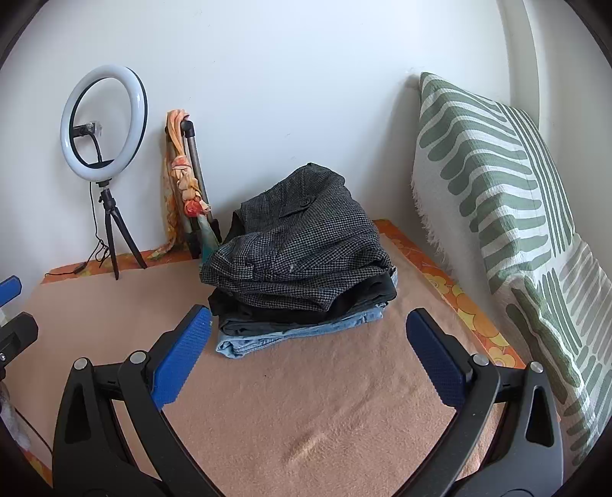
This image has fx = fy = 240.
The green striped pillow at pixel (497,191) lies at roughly 0.337 m from the camera.
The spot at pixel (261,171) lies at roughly 0.517 m from the camera.
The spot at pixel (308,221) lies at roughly 0.290 m from the camera.
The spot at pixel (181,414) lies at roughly 0.202 m from the camera.
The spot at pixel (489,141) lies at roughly 0.364 m from the camera.
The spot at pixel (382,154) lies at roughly 0.550 m from the camera.
